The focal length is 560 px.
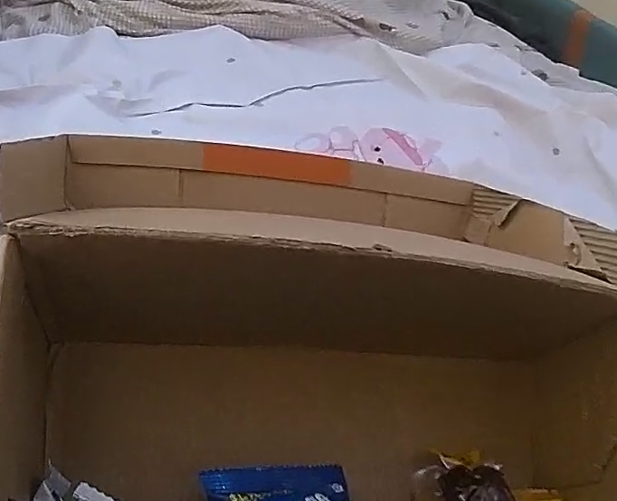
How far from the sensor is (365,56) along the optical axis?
799 millimetres

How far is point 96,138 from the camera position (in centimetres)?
32.3

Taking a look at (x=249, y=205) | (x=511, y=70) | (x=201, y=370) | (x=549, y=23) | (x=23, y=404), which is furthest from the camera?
(x=549, y=23)

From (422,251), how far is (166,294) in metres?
0.096

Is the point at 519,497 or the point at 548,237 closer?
the point at 519,497

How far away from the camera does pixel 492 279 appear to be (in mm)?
214

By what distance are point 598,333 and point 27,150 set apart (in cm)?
28.1

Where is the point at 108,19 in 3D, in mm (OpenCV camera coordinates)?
(-269, -354, 739)

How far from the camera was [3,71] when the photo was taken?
50.6 cm

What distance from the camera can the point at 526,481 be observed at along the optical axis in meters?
0.288

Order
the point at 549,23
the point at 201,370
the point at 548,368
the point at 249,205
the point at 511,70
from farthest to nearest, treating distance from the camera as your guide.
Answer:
the point at 549,23, the point at 511,70, the point at 249,205, the point at 548,368, the point at 201,370

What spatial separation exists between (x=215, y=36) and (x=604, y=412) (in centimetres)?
68.6

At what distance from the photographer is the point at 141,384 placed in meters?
0.240

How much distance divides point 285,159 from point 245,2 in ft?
1.804

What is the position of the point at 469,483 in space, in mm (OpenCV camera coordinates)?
(83, 105, 245)

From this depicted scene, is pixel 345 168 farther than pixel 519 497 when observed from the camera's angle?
Yes

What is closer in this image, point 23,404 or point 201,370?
point 23,404

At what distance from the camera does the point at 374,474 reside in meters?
0.258

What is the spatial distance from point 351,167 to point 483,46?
72.4 centimetres

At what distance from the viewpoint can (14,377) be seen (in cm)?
15.7

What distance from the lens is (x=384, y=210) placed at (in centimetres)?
38.4

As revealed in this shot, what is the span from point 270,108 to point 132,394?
43.4cm

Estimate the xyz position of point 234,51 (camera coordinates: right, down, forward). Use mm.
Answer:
(-87, -278, 736)
